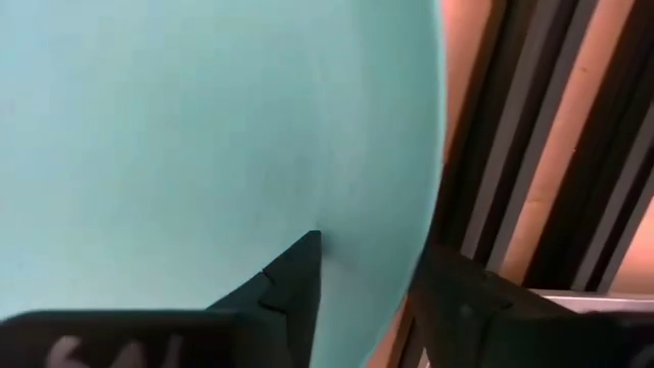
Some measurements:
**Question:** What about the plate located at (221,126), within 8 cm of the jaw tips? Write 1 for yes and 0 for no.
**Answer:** 1

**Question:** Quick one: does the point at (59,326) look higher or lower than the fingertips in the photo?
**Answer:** lower

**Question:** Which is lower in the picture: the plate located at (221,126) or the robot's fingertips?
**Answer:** the robot's fingertips

